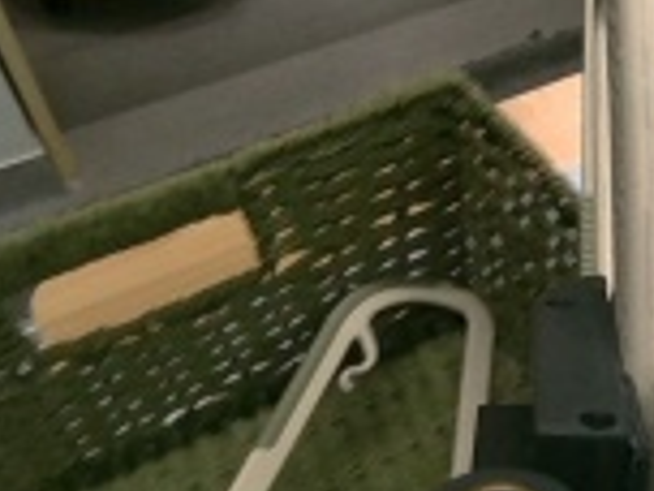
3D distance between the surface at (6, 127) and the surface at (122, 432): 118 cm.
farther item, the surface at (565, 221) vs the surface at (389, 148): The surface at (389, 148).
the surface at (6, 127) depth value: 148 cm.
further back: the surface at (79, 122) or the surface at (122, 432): The surface at (79, 122).
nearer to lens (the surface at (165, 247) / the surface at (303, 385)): The surface at (303, 385).
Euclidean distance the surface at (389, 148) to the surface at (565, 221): 8 cm.
